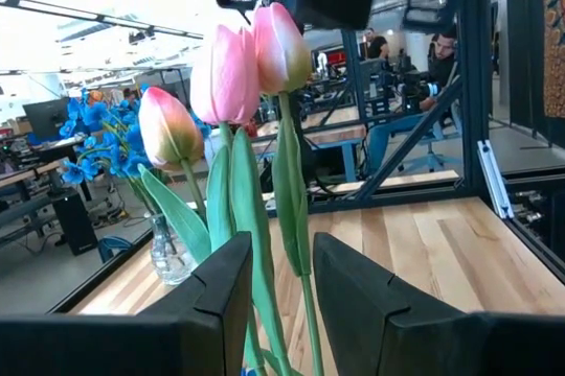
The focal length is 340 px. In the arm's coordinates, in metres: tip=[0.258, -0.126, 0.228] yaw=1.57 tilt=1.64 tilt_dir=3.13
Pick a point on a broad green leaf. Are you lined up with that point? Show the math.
Broad green leaf: pixel (184, 219)
Where the gripper would land if lowered straight down: below the image
Offset right in the image ≈ -0.046 m
Offset up in the image ≈ 0.053 m
Image right, in the arm's axes = (cos(yaw), sin(yaw)) = (cos(1.57), sin(1.57)) = (0.001, 1.000)
Image up, in the arm's axes = (-sin(yaw), cos(yaw)) = (-1.000, 0.001)
Move = offset right · image right + offset up · image up = -0.046 · (0.001, 1.000) + 0.053 · (-1.000, 0.001) = (-0.053, -0.046) m
New position = tip + move = (0.258, -0.126) + (-0.053, -0.046) = (0.205, -0.172) m
Distance to move = √((-0.053)² + (-0.046)²) = 0.070 m
Lined up (within 0.02 m)? 0.070 ≥ 0.02, so no
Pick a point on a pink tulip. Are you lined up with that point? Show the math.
Pink tulip: pixel (171, 132)
Where the gripper would land if lowered straight down: below the image
Offset right in the image ≈ -0.045 m
Offset up in the image ≈ 0.064 m
Image right, in the arm's axes = (cos(yaw), sin(yaw)) = (cos(1.57), sin(1.57)) = (0.001, 1.000)
Image up, in the arm's axes = (-sin(yaw), cos(yaw)) = (-1.000, 0.001)
Move = offset right · image right + offset up · image up = -0.045 · (0.001, 1.000) + 0.064 · (-1.000, 0.001) = (-0.064, -0.045) m
New position = tip + move = (0.258, -0.126) + (-0.064, -0.045) = (0.194, -0.171) m
Distance to move = √((-0.064)² + (-0.045)²) = 0.078 m
Lined up (within 0.02 m)? 0.078 ≥ 0.02, so no
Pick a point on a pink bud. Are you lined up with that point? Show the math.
Pink bud: pixel (224, 76)
Where the gripper would land if lowered straight down: below the image
Offset right in the image ≈ -0.013 m
Offset up in the image ≈ 0.055 m
Image right, in the arm's axes = (cos(yaw), sin(yaw)) = (cos(1.57), sin(1.57)) = (0.001, 1.000)
Image up, in the arm's axes = (-sin(yaw), cos(yaw)) = (-1.000, 0.001)
Move = offset right · image right + offset up · image up = -0.013 · (0.001, 1.000) + 0.055 · (-1.000, 0.001) = (-0.055, -0.013) m
New position = tip + move = (0.258, -0.126) + (-0.055, -0.013) = (0.203, -0.139) m
Distance to move = √((-0.055)² + (-0.013)²) = 0.057 m
Lined up (within 0.02 m)? 0.057 ≥ 0.02, so no
